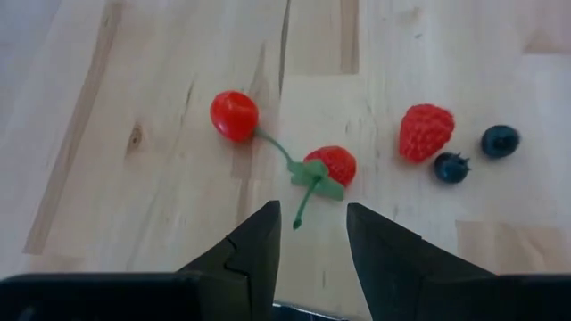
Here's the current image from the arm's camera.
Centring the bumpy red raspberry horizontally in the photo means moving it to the left.
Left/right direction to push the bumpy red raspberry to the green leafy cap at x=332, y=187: left.
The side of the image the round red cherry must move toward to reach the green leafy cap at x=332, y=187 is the right.
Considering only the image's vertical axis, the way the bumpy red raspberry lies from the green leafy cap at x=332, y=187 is up.
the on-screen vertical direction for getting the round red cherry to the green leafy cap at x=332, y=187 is down
